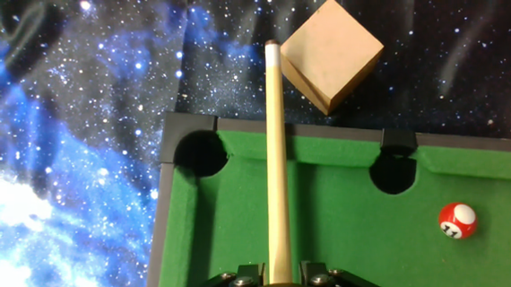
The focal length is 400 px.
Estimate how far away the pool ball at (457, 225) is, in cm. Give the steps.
Physical size ≈ 2.4 cm
Endpoints: (457, 203), (457, 239)
Size in the image = 239 − 203 = 36 px
Distance from the camera = focal length × physical size ÷ size in the image = 400 × 2.4 ÷ 36 = 26.7 cm
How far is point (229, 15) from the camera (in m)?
0.37
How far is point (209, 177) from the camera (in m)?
0.31
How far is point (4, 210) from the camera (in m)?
0.36
